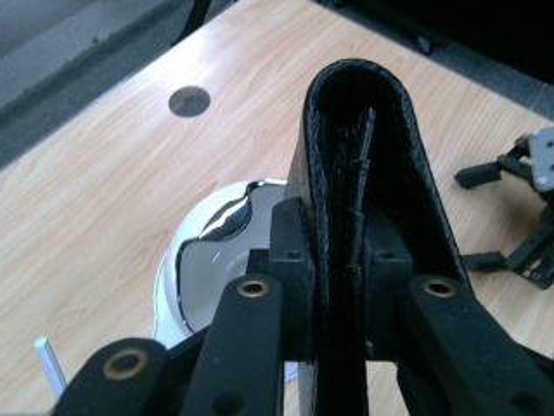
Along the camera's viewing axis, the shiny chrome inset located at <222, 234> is 24.2 centimeters out.
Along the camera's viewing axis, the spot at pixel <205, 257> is 24.3 centimeters out.
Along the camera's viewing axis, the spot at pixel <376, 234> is 8.6 centimeters out.
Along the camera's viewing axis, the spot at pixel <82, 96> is 130.0 centimeters out.
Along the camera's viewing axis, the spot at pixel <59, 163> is 40.8 centimeters out.
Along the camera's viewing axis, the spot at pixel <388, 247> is 8.2 centimeters out.
